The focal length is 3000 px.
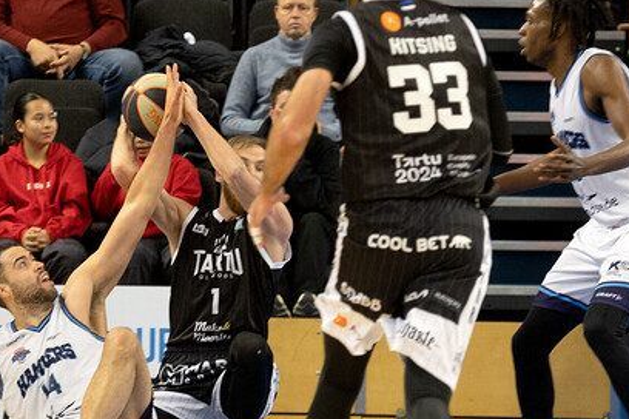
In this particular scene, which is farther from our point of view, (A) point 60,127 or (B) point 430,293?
(A) point 60,127

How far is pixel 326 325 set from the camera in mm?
8352

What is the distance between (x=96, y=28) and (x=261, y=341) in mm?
8106

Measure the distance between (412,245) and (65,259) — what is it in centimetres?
790

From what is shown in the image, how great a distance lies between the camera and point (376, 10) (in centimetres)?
835

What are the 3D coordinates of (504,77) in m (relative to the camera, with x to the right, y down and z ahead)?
(1.28, -0.89, 20.23)

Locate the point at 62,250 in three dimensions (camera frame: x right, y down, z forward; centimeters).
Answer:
(-135, 22, 1607)

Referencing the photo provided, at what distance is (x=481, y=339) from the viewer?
16455 millimetres

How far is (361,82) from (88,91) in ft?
32.9

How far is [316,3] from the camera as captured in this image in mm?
18019

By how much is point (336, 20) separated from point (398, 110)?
0.30 metres

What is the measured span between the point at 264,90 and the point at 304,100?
969 centimetres

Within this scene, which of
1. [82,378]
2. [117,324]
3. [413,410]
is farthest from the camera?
[117,324]

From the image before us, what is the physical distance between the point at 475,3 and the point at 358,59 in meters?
12.6

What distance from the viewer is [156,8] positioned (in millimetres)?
19460

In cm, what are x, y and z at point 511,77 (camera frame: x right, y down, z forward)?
(132, -89, 2019)

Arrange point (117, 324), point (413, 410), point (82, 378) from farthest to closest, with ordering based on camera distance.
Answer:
point (117, 324)
point (82, 378)
point (413, 410)

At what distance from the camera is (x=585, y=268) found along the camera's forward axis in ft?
38.5

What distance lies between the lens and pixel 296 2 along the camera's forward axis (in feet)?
57.5

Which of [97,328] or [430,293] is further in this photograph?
[97,328]

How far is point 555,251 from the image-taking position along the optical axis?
1879 cm

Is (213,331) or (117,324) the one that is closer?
(213,331)

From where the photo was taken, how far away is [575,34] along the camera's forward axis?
1162 cm
